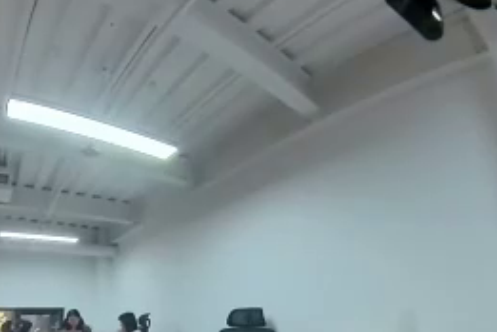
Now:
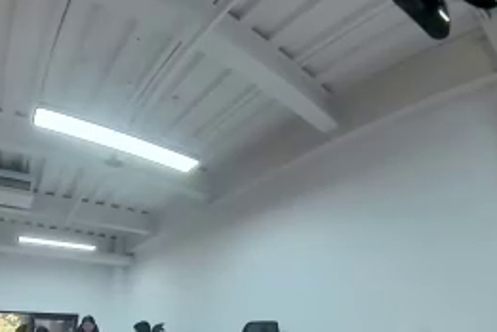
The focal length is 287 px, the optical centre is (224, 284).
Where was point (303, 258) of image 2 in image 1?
[286, 244]
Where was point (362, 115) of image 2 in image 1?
[343, 98]
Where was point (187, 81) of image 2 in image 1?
[164, 66]
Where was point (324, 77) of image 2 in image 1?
[303, 59]
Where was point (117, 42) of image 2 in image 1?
[90, 29]
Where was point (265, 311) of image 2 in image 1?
[250, 298]
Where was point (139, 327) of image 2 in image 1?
[125, 318]
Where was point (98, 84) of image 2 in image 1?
[72, 73]
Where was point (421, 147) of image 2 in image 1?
[403, 130]
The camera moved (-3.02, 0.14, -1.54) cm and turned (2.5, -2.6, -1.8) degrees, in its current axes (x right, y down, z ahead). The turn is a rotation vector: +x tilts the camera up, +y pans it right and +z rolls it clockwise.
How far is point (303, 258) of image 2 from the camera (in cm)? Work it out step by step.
Same point in image 1: (286, 244)
Lens distortion: small
Corrected for the turn = (286, 244) rotated by (-2.5, 2.6, 1.8) degrees = (300, 259)
Disparity in x = 300 - 303 = -3 px, too small to triangulate
Estimated depth: about 228.0 cm
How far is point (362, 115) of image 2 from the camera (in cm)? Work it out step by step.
Same point in image 1: (343, 98)
Lens distortion: too large to triangulate
Estimated depth: about 180.7 cm
